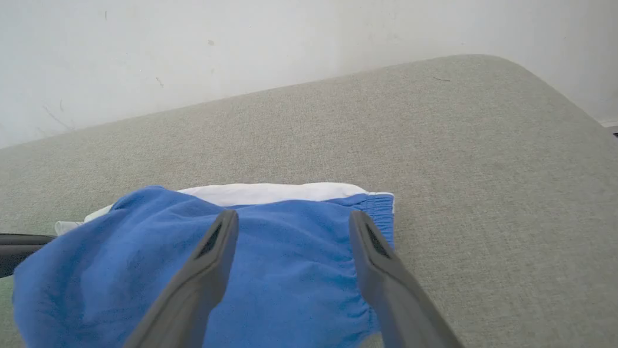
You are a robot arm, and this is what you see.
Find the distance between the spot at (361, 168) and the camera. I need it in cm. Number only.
26.5
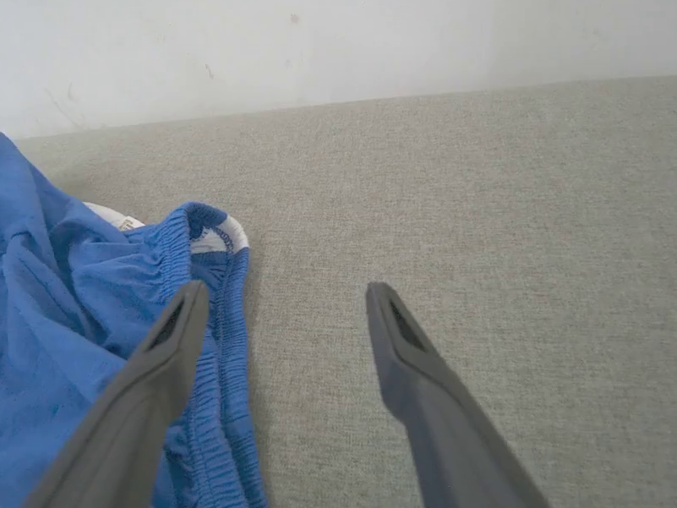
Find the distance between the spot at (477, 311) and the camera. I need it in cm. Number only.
21.6
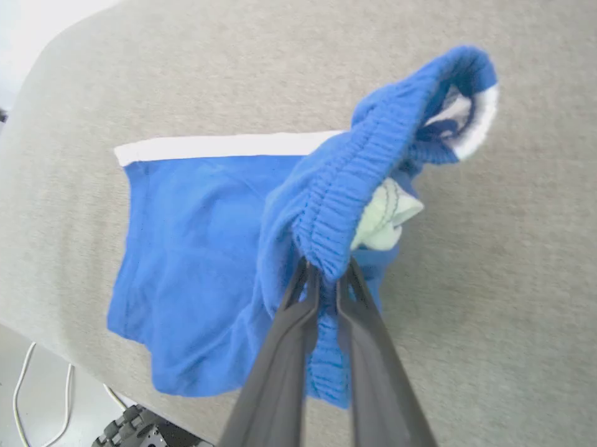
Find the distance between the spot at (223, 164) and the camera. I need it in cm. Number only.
23.5
